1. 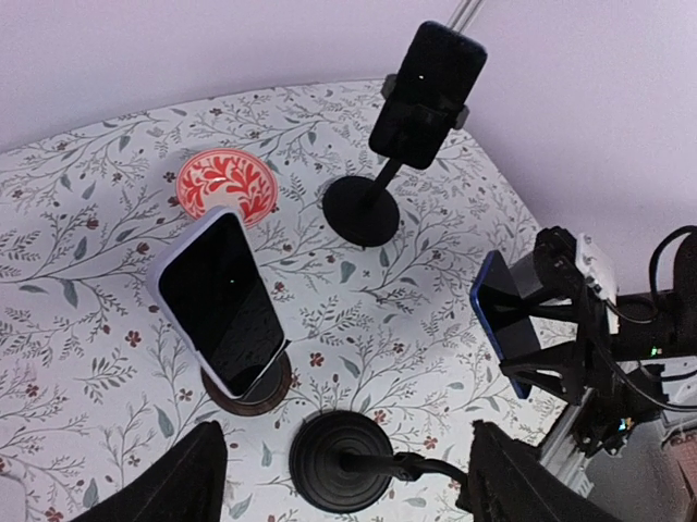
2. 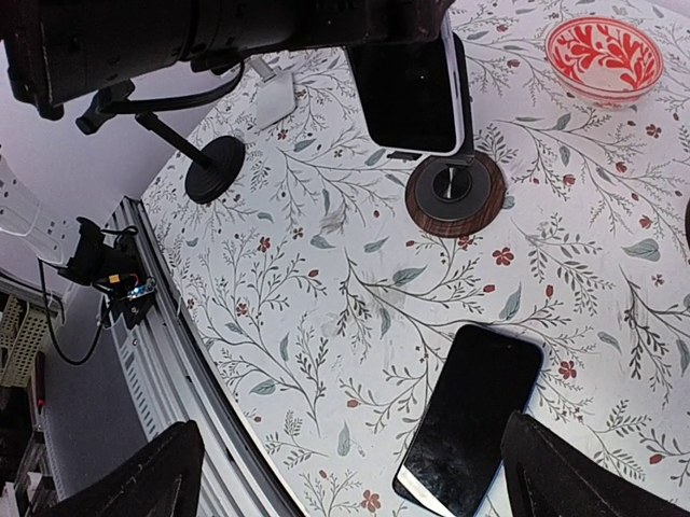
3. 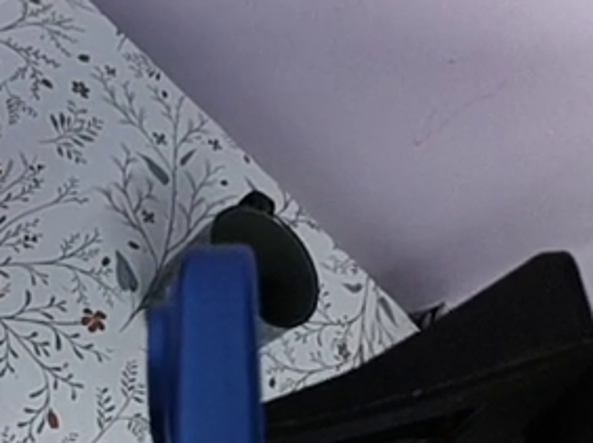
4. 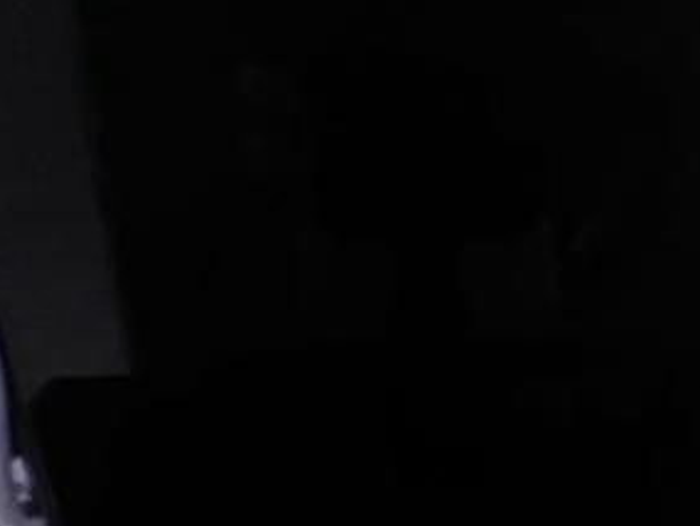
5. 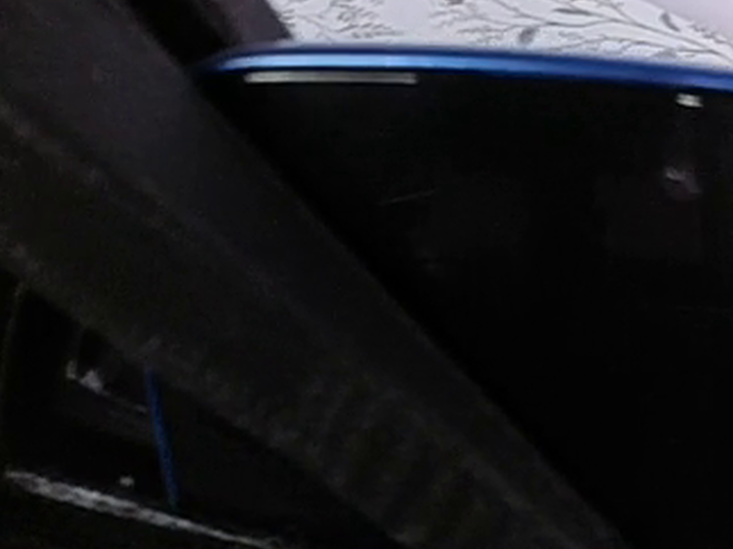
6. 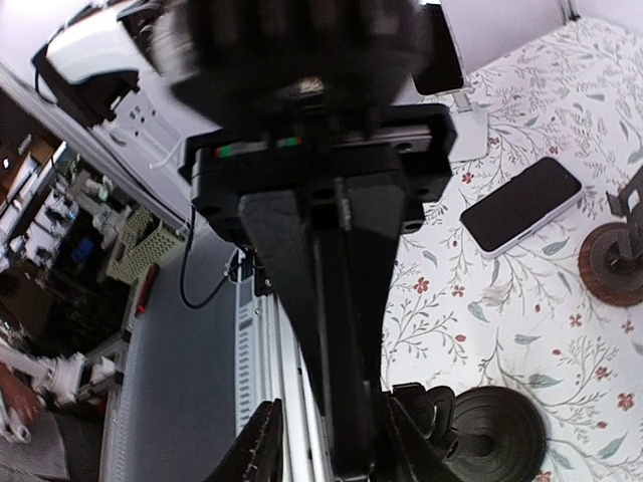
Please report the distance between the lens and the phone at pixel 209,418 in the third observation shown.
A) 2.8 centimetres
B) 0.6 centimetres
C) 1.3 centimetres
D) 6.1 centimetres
D) 6.1 centimetres
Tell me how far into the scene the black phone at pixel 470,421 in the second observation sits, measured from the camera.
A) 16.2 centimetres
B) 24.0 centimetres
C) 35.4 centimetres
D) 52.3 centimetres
B) 24.0 centimetres
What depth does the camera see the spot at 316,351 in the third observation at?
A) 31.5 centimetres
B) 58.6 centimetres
B) 58.6 centimetres
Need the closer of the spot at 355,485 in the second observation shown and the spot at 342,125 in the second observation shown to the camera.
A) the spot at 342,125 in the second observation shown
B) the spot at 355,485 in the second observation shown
B) the spot at 355,485 in the second observation shown
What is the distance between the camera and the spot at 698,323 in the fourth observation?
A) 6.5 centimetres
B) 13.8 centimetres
A) 6.5 centimetres
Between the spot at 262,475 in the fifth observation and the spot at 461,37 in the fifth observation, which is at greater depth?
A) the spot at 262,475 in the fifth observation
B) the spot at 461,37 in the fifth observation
B) the spot at 461,37 in the fifth observation
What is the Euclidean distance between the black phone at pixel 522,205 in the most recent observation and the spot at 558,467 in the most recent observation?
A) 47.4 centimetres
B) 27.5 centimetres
B) 27.5 centimetres
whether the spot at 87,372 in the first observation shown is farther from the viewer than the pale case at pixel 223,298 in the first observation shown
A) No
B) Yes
B) Yes
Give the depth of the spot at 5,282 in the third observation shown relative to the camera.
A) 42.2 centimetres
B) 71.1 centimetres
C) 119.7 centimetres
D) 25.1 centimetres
A) 42.2 centimetres
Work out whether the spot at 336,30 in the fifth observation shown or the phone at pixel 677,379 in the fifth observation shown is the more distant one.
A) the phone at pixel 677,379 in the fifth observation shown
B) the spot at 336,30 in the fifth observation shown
B) the spot at 336,30 in the fifth observation shown
